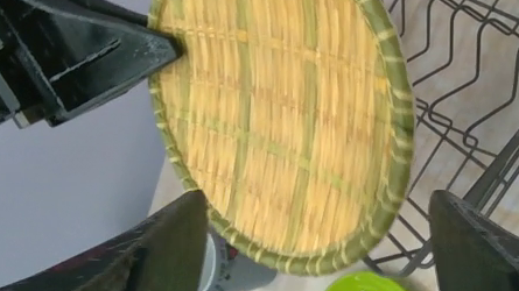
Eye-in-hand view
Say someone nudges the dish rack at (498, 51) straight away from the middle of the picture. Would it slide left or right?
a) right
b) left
a)
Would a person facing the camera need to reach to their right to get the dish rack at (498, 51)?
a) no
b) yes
a)
